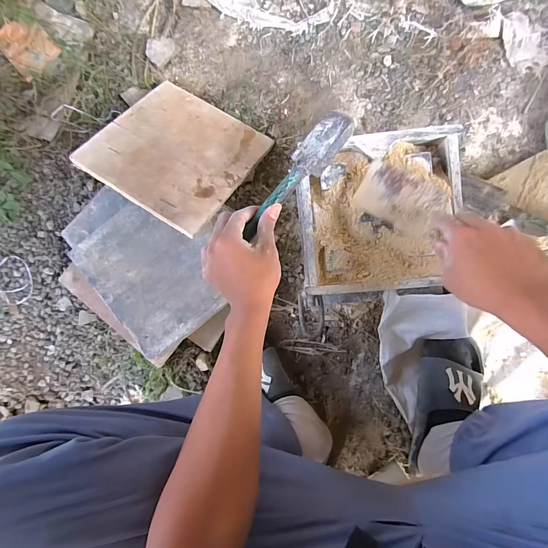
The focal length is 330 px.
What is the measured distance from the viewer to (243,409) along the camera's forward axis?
330 millimetres

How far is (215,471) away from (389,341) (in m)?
0.36

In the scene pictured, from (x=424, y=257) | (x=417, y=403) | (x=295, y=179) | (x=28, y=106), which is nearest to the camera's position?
(x=295, y=179)

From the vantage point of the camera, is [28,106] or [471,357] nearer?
[471,357]

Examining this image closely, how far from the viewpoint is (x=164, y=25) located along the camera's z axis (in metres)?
0.65

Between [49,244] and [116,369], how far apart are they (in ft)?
0.91

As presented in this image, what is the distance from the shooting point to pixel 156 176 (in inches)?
21.67

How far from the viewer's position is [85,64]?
0.65 meters

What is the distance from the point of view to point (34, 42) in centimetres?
62.1

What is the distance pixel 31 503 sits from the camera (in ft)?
0.90

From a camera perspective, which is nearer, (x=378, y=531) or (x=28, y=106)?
(x=378, y=531)

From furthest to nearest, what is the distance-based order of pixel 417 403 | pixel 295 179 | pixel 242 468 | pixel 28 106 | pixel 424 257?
pixel 28 106
pixel 417 403
pixel 424 257
pixel 295 179
pixel 242 468

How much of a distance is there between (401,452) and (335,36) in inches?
29.96

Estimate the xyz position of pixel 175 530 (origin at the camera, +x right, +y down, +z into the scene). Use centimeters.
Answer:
(-8.3, 21.7, 27.2)

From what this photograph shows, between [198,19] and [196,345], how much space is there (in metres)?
0.62

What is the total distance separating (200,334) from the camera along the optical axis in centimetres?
61.3

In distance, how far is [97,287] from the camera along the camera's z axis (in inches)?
22.57

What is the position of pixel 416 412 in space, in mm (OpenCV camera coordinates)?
(249, 243, 572)

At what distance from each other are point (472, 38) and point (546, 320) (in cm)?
54.4

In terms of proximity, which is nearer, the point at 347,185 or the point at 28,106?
the point at 347,185

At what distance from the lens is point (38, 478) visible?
0.28 metres

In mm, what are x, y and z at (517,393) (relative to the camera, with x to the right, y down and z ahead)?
(430, 211, 579)

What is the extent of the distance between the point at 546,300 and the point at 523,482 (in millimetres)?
209
